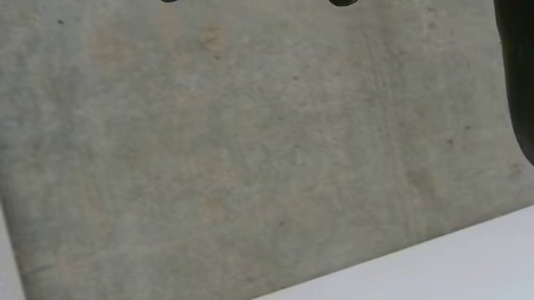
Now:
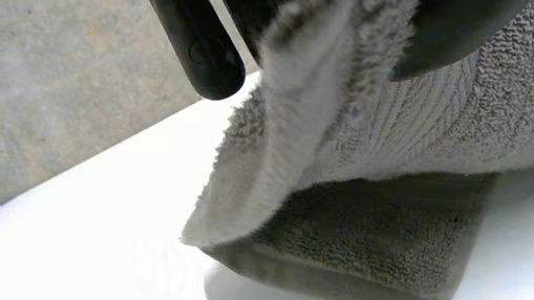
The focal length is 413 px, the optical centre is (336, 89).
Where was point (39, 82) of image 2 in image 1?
[144, 243]
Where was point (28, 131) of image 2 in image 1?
[119, 289]
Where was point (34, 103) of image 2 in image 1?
[133, 262]
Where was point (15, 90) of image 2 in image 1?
[121, 247]
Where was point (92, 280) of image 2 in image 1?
out of view
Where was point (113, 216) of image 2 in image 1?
out of view
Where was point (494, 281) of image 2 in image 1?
out of view
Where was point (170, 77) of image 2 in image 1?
[261, 259]
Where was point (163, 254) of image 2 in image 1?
out of view
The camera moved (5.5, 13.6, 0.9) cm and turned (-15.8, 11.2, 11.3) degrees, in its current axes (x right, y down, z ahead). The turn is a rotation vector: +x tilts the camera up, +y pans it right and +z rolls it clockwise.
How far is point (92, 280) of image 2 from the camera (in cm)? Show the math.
In image 1: out of view, so can't triangulate
Depth ≈ 39.1 cm
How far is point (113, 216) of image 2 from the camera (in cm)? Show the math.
In image 1: out of view, so can't triangulate
Depth ≈ 46.9 cm
